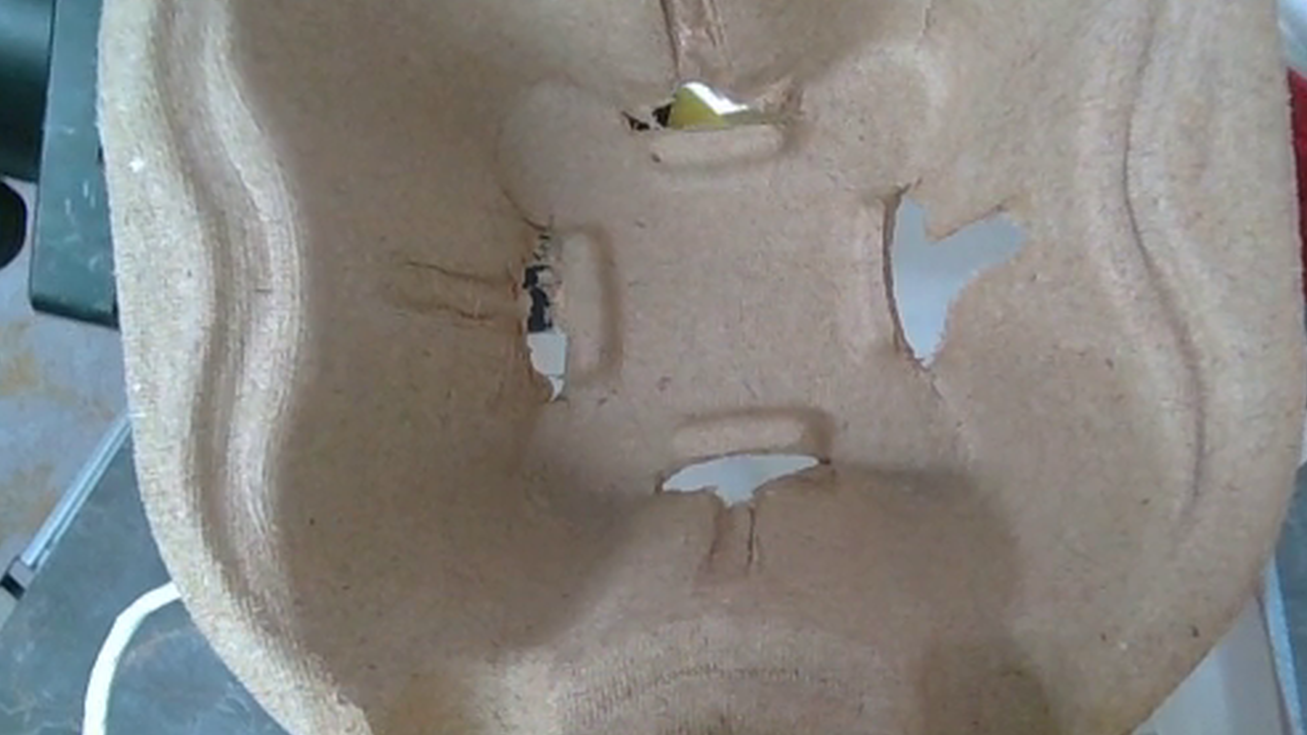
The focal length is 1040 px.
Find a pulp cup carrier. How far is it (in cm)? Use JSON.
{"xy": [706, 364], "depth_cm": 12.2}
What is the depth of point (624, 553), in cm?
10.8
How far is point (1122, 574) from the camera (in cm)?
9.0
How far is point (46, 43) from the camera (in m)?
0.13
